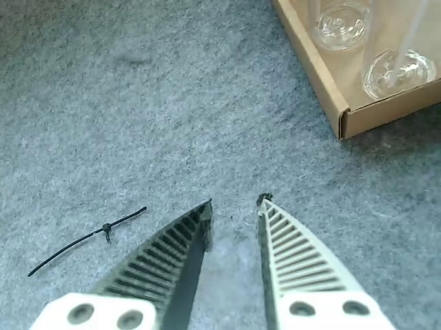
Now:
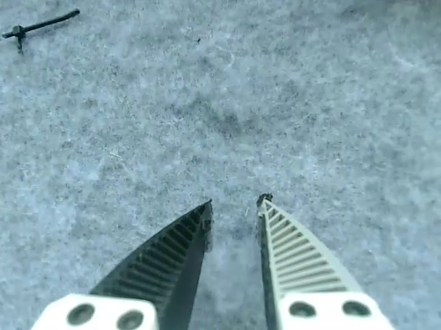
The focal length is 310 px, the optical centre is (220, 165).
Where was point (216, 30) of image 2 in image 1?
[241, 208]
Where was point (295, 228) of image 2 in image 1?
on the gripper
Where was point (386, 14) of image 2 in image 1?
[359, 181]
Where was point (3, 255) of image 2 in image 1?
out of view
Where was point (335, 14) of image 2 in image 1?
[322, 186]
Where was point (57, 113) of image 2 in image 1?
hidden
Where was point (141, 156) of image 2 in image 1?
[204, 310]
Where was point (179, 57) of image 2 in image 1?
[219, 230]
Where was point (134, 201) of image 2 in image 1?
out of view
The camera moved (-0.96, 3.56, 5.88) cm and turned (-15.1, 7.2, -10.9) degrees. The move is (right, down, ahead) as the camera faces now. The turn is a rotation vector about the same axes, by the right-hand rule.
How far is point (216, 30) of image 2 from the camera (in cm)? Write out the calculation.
In image 1: (241, 208)
Lens distortion: small
With the camera's turn undone = (241, 208) rotated by (15.1, -7.2, 10.9) degrees = (201, 126)
Parallax in y = 126 - 30 = 96 px
Pixels from centre = 126 - 165 = -39 px
Depth = (focal length × move down - pixels from centre × move ahead) / parallax = (310 × 3.56 - (-39) × 5.88) / 96 = (1103.6 - (-229.32)) / 96 = 1332.92 / 96 = 13.9 cm
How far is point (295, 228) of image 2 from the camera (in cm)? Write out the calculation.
In image 1: it moves with the camera, so can't triangulate
Estimated depth ≈ 10.9 cm
